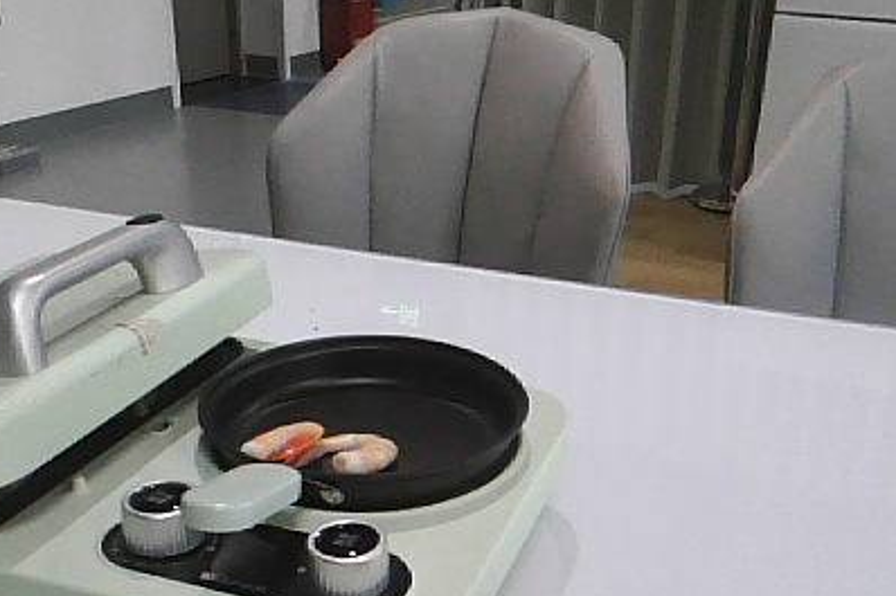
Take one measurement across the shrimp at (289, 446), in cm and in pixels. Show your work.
True size ~ 3.4 cm
Edges: (250, 456), (317, 439)
Size in the image = sqrt((317 - 250)**2 + (456 - 439)**2) = 69 px
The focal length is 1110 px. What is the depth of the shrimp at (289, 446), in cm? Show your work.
Distance from the camera = focal length * true size / size in the image = 1110 * 3.4 / 69 = 54.7 cm
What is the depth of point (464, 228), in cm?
147.6
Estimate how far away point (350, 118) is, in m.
1.44
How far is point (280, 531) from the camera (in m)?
0.48
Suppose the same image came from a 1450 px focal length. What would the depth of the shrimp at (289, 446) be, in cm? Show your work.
Distance from the camera = focal length * true size / size in the image = 1450 * 3.4 / 69 = 71.4 cm
